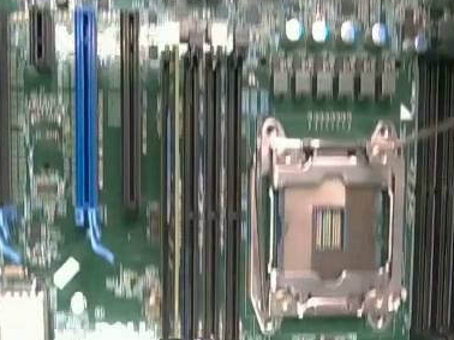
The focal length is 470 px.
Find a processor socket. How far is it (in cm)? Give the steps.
Location: (326, 200)
Edge pixels: (326, 141), (326, 315)
Apparent span = 315 - 141 = 174 px
Real span: about 8.4 cm
Distance from the camera = focal length * real span / apparent span = 470 * 8.4 / 174 = 22.7 cm
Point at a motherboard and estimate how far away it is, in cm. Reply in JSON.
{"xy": [174, 107], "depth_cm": 22.2}
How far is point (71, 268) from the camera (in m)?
0.226
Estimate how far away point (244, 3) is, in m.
0.223
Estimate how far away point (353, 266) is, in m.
0.229
